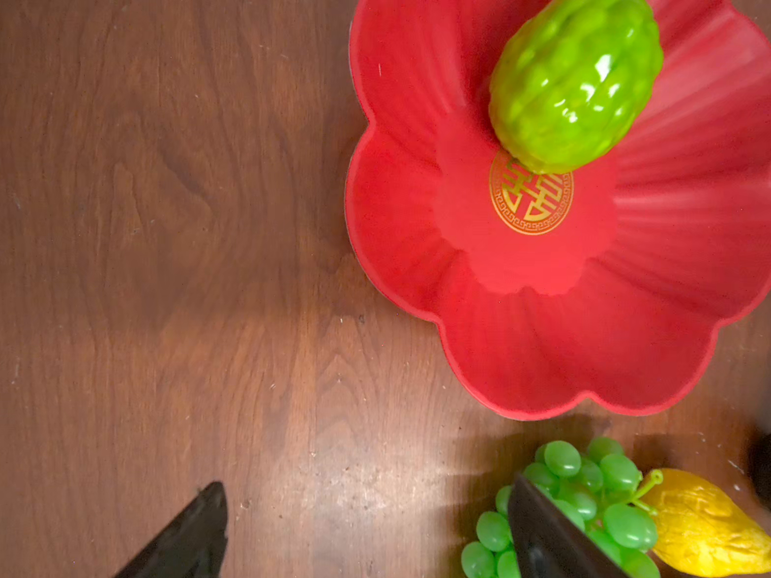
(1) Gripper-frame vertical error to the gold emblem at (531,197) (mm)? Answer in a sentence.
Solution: Relative to where the jaws point in the wrist view, the gold emblem at (531,197) is 49 millimeters up.
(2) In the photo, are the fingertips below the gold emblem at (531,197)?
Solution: Yes.
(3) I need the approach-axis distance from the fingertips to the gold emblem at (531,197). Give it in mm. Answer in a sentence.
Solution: The fingertips would draw even with the gold emblem at (531,197) after a forward move of 150 millimeters.
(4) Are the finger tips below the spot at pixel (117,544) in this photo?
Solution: No.
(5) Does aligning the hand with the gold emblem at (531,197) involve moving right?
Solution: Yes
